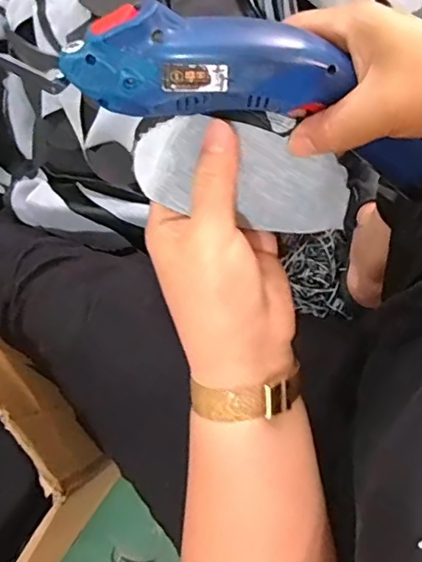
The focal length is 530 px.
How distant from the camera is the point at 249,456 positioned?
27.2cm

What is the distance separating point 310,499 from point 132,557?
0.56 metres

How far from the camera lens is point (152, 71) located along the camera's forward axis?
228 millimetres

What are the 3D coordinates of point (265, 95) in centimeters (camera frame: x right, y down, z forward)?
(2.6, -9.0, 24.0)

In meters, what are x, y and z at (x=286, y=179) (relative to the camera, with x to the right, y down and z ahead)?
(0.042, -0.057, 0.283)

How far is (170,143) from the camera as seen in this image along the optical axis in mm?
285

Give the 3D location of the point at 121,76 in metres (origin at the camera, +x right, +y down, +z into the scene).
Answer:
(-0.041, -0.094, 0.231)

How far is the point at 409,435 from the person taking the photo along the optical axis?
10.40 inches

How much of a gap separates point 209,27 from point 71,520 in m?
0.65

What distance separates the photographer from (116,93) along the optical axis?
0.24 meters

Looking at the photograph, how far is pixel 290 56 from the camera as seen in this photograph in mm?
235

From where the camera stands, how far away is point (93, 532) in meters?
0.74

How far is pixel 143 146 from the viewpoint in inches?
12.02

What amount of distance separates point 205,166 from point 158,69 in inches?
2.02

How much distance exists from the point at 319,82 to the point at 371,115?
0.03 meters

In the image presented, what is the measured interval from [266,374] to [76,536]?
1.813 feet

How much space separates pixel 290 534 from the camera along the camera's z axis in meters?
0.27
